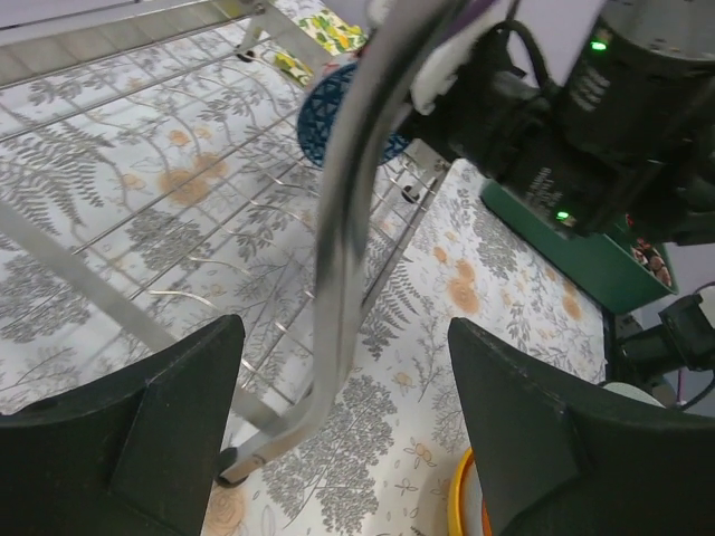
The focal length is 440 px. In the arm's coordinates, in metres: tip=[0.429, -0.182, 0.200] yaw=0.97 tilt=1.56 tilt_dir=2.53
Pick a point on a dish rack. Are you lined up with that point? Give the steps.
Dish rack: pixel (162, 211)
Spot straight below the gripper: (344, 325)
Error right in the picture ≈ -0.073 m
Error up in the picture ≈ 0.175 m
Picture right, in the arm's axes = (cos(yaw), sin(yaw)) = (cos(0.97), sin(0.97)) = (0.565, 0.825)
Picture up, in the arm's axes = (-sin(yaw), cos(yaw)) = (-0.825, 0.565)
Move = error right × picture right + error up × picture up = -0.073 × (0.565, 0.825) + 0.175 × (-0.825, 0.565) = (-0.186, 0.039) m
Goal = tip + move = (0.429, -0.182) + (-0.186, 0.039) = (0.243, -0.143) m
Distance to move = √((-0.186)² + 0.039²) = 0.190 m
Lined up (within 0.02 m)? 0.190 ≥ 0.02, so no
